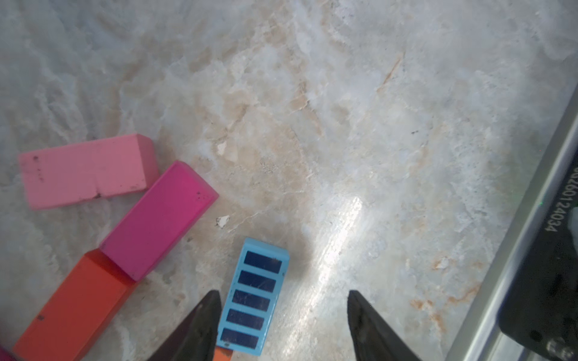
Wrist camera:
<question>Give the along-axis distance from the fingertip plane to the loose striped blue block.</question>
<answer>About 0.016 m</answer>
<question>Give me the side offset to the loose striped blue block, measured from the fingertips.</question>
<answer>Left 0.019 m</answer>
